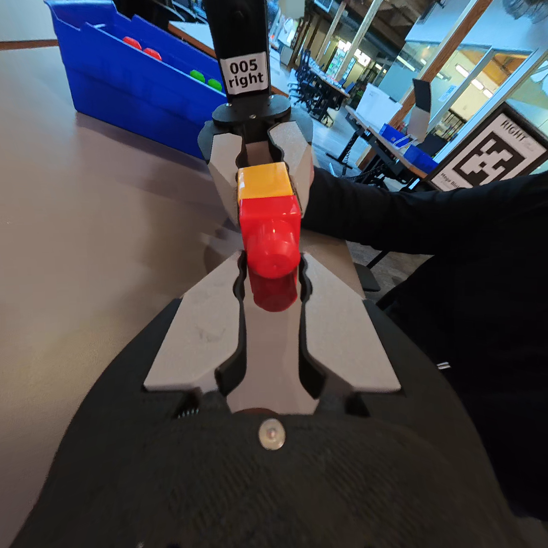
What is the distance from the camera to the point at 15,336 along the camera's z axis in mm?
141

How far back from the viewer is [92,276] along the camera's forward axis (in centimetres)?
18.4

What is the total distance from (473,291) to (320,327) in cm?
38.6

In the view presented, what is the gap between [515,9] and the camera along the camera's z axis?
10.259 feet

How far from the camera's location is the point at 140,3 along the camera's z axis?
5.000 feet

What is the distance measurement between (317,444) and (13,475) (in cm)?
15.8

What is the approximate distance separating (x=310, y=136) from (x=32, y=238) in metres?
0.233

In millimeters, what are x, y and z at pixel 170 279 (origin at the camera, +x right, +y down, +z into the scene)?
(-96, 5, 214)

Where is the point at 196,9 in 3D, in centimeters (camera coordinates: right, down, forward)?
(-146.8, -499.8, 434.1)

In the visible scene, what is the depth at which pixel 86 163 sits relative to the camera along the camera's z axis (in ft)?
0.859

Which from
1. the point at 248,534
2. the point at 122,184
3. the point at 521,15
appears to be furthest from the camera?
the point at 521,15

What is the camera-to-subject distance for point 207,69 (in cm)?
44.4

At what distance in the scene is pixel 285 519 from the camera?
39 mm

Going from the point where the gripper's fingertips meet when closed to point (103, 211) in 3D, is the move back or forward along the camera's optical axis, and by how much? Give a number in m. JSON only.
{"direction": "forward", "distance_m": 0.077}

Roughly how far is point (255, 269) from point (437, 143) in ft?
12.879

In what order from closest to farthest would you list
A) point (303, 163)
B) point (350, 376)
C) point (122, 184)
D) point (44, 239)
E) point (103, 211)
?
point (350, 376) < point (303, 163) < point (44, 239) < point (103, 211) < point (122, 184)

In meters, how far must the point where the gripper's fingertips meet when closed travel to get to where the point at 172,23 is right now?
1.864

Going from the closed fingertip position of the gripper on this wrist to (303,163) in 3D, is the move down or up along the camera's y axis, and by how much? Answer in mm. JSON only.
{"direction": "up", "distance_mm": 62}

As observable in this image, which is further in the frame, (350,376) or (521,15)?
(521,15)

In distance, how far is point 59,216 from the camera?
8.07 inches

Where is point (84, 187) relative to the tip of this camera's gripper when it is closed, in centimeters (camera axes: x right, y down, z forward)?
(-19.6, -7.4, 8.5)

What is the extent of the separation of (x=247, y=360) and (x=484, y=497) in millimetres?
168

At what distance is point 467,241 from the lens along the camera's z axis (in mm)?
381

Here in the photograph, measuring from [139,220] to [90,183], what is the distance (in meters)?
0.067

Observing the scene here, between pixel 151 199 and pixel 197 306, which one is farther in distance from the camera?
pixel 151 199

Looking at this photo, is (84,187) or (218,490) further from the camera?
(84,187)

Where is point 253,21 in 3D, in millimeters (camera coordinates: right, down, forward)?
(-16, -191, 174)
